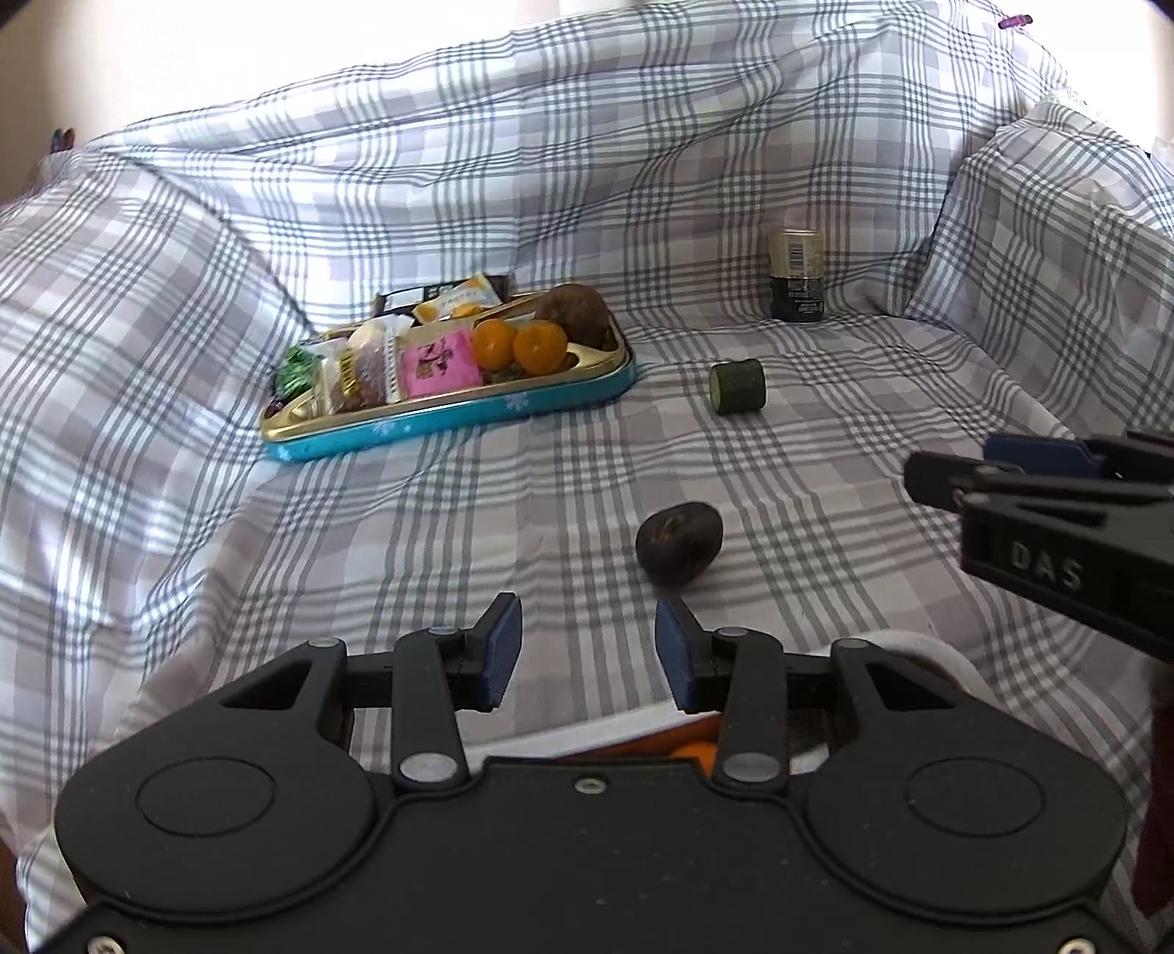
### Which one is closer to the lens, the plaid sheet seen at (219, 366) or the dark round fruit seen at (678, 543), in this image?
That would be the dark round fruit.

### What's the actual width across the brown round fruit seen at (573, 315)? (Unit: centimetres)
6.1 centimetres wide.

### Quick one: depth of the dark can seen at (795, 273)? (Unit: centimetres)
Its depth is about 48.9 centimetres.

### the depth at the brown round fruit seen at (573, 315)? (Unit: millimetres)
Approximately 413 millimetres.

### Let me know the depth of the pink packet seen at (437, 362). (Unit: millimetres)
398 millimetres from the camera.

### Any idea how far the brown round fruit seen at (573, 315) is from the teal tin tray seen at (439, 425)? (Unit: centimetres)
The distance is about 13.3 centimetres.

